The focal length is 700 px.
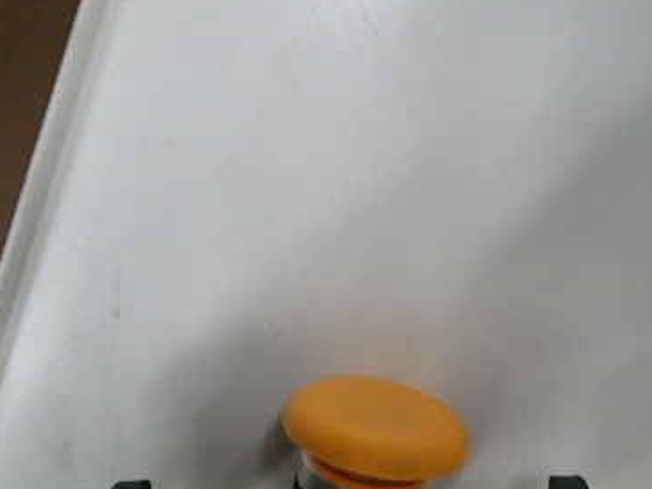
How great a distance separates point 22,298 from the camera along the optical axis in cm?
16.0

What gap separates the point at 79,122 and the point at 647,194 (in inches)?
5.04

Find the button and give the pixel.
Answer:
(366, 479)

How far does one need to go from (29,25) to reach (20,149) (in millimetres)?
64

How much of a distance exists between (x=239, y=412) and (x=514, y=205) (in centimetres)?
8.0

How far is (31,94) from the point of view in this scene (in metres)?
0.375

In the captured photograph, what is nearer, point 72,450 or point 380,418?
point 380,418

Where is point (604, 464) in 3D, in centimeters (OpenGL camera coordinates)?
(6.8, -5.4, -16.3)

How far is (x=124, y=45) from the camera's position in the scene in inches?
6.05

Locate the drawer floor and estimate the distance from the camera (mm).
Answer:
[536,165], 154 mm

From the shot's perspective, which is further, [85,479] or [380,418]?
[85,479]

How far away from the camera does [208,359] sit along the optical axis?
164 mm

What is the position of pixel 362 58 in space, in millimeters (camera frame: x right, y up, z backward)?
(8, 41, -153)

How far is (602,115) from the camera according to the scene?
0.497 feet

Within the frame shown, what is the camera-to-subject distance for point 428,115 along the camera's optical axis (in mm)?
154

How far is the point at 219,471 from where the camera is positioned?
0.551ft

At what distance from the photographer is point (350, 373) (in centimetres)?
16.3
